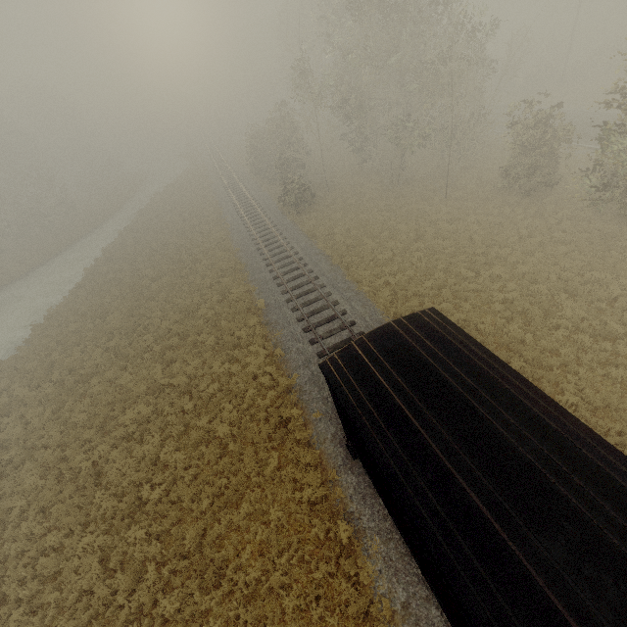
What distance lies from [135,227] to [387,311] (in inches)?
1328

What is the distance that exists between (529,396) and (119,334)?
22.0 m

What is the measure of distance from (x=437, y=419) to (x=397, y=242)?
17477mm

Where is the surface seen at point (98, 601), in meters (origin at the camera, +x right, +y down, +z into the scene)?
(-6.66, 8.90, 9.70)

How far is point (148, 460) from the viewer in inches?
519

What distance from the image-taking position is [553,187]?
2084cm

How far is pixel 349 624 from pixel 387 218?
21389 millimetres

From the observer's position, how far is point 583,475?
4.77 meters

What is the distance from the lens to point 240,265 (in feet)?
75.5

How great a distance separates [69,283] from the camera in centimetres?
3102

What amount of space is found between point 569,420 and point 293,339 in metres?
12.0

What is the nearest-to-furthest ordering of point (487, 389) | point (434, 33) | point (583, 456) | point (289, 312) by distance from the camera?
point (583, 456), point (487, 389), point (289, 312), point (434, 33)

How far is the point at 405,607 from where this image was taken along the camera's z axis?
7.86 metres

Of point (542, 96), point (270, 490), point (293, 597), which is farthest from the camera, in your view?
point (542, 96)

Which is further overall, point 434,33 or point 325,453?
point 434,33

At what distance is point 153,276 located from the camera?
26469 mm

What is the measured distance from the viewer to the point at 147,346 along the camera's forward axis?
19703 mm

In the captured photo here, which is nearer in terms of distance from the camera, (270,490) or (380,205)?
(270,490)

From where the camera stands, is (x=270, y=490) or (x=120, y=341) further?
(x=120, y=341)
